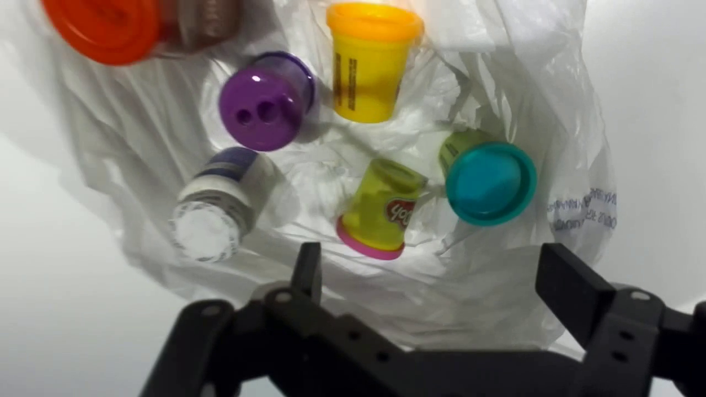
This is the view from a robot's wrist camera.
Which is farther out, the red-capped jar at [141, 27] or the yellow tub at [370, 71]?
The yellow tub is the more distant one.
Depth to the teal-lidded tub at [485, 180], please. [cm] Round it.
Close to 23 centimeters.
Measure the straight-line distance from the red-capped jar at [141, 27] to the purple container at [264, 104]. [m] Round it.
Estimated: 0.07 meters.
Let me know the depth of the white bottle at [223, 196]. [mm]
226 millimeters or so.
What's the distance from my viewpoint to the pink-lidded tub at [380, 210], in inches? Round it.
The pink-lidded tub at [380, 210] sits about 10 inches away.
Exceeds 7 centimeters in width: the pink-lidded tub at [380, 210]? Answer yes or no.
no
